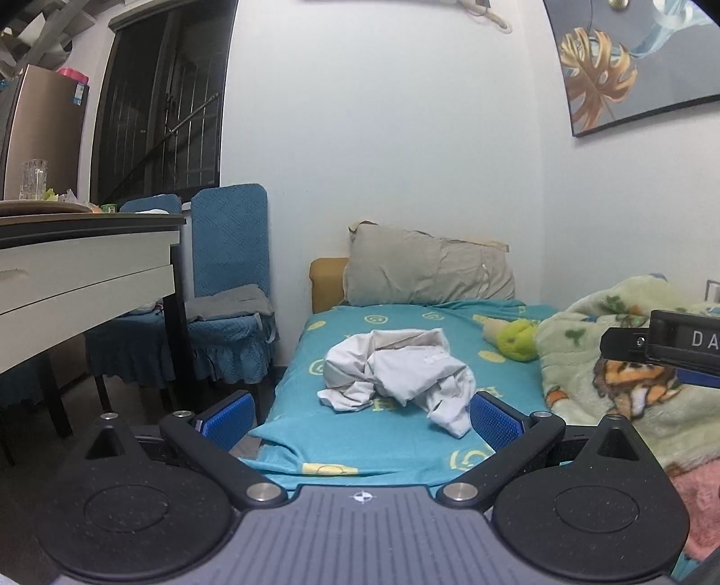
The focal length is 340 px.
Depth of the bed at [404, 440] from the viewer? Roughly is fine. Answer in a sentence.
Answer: The camera is separated from the bed at [404, 440] by 462 mm.
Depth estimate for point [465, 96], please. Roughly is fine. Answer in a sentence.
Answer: Point [465, 96] sits 1298 mm from the camera.
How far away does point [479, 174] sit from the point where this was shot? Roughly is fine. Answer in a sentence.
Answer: Point [479, 174] appears at a camera distance of 1384 mm.
